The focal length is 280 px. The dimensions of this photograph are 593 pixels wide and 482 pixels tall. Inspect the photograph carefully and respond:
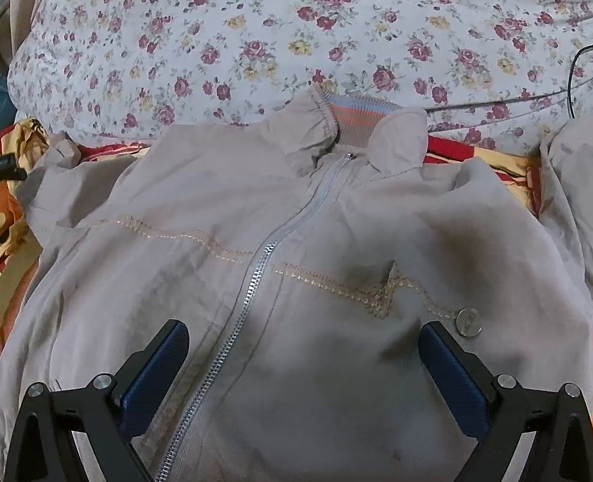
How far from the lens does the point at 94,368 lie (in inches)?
4.72

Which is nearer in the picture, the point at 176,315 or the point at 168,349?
the point at 168,349

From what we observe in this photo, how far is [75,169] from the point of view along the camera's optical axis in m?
0.23

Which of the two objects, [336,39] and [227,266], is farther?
[336,39]

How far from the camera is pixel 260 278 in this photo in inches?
6.49

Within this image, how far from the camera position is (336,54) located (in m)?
0.26

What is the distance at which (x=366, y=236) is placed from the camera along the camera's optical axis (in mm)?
179

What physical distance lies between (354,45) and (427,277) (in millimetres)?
270

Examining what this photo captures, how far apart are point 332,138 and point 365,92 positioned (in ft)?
0.25

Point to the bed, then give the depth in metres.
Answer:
(342, 14), 0.249 metres

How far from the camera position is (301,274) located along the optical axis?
0.534ft

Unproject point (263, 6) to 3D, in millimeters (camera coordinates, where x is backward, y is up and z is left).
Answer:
(-262, 303, 44)

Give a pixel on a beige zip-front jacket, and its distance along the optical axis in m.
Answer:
(297, 276), 0.163 m

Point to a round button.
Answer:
(469, 322)

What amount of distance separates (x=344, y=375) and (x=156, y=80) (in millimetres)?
418

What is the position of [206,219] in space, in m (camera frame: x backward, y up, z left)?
(-0.208, 0.016, 0.070)

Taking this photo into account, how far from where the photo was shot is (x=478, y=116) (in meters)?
0.25

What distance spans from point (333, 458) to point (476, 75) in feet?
1.24

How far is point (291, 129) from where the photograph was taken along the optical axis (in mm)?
261

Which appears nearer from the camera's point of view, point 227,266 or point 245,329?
point 245,329
